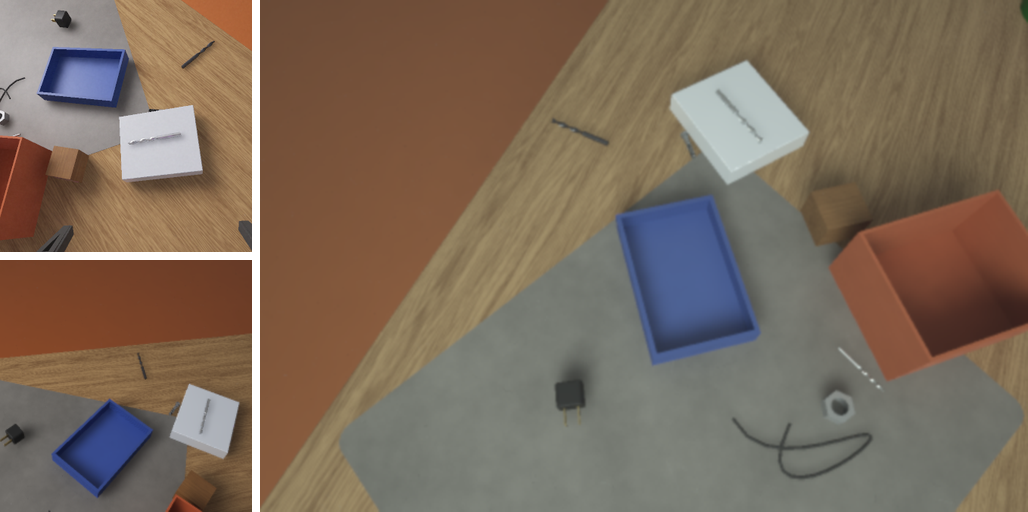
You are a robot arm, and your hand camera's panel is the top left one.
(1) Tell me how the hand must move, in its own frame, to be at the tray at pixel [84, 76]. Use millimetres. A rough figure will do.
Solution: 135 millimeters to the left, 101 millimeters up and 381 millimeters forward from the fingertips.
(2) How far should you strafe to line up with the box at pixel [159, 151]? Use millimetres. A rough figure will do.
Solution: Should be 13 millimeters to the right.
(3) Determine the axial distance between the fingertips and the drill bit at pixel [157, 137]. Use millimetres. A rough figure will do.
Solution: About 252 millimeters along the axis.
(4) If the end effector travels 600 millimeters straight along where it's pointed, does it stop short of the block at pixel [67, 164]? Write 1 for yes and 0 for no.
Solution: 0
